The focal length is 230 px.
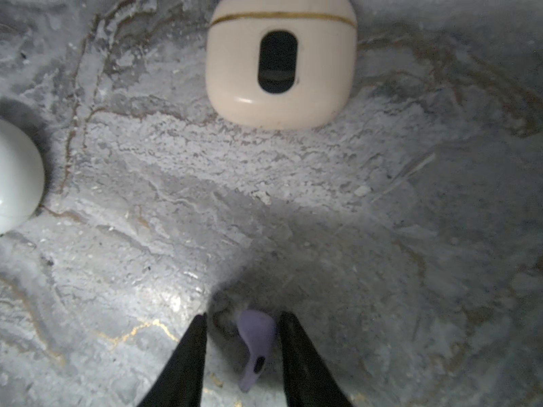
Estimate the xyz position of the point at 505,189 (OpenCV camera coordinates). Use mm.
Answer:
(89, -5, 100)

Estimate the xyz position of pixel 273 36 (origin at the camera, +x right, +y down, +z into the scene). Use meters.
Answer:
(0.000, -0.051, 0.073)

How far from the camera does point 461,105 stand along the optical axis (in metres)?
0.099

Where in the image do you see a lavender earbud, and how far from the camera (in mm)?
(255, 338), 95 mm

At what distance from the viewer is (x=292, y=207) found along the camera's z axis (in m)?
0.099

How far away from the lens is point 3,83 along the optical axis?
9.4 centimetres

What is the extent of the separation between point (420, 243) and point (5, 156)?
171 millimetres

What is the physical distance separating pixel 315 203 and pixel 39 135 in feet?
0.436

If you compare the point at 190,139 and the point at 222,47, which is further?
the point at 190,139

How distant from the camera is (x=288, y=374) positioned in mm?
88

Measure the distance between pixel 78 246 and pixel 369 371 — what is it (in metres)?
0.139

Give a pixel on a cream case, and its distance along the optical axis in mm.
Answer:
(280, 63), 74 mm

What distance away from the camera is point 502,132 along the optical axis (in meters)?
0.099

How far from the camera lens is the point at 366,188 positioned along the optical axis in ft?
0.325

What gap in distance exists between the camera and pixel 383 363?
3.99 inches

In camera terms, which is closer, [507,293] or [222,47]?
[222,47]

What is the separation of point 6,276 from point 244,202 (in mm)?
123

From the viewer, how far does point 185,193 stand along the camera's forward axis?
3.84 inches

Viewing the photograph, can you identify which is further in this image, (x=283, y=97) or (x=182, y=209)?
(x=182, y=209)
